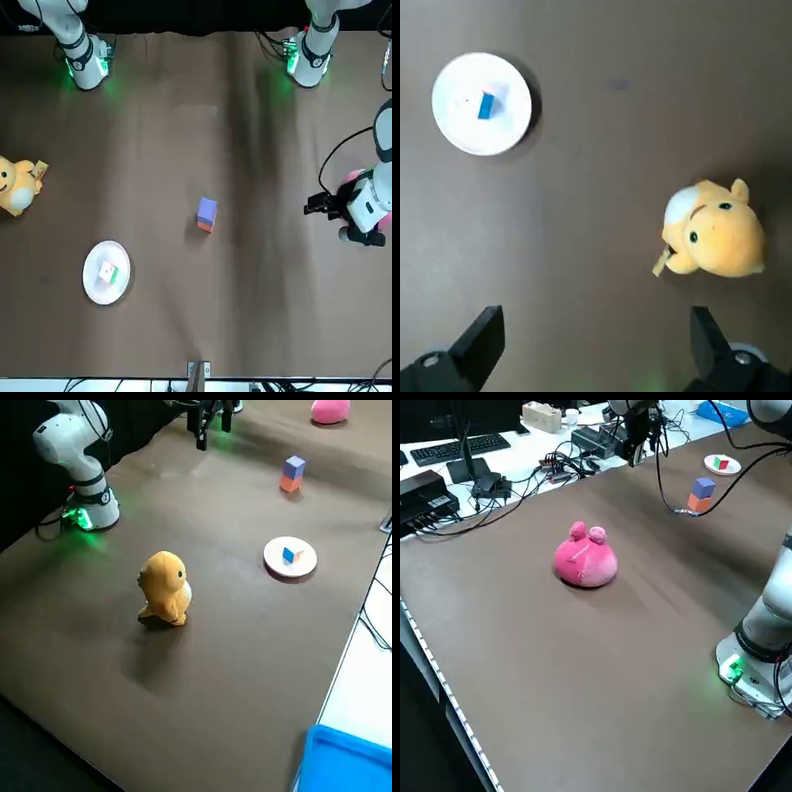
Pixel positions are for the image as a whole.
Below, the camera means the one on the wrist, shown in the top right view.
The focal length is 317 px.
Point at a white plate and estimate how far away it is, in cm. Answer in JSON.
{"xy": [453, 123], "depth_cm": 59.6}
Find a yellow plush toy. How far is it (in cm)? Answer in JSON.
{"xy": [714, 241], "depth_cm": 41.8}
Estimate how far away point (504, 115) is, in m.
0.60
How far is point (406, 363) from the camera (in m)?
0.67
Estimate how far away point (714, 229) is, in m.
0.42
